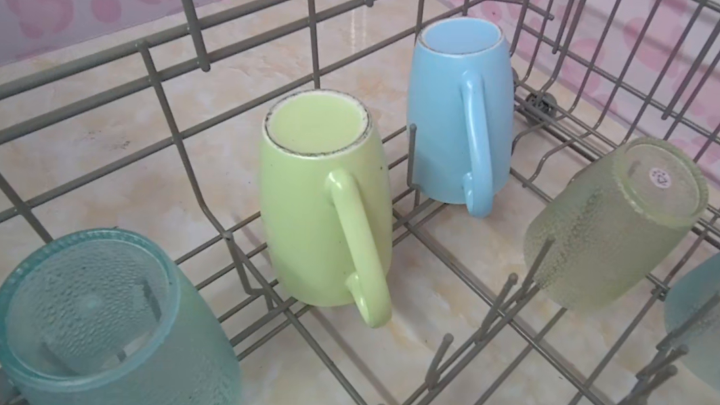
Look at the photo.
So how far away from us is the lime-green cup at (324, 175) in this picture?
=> 225 millimeters.
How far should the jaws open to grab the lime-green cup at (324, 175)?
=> 71 millimeters.
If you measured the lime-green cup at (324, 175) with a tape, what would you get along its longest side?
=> 118 millimeters.
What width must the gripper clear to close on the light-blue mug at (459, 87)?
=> 72 millimeters.
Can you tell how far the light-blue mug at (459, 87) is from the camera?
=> 290 millimeters.
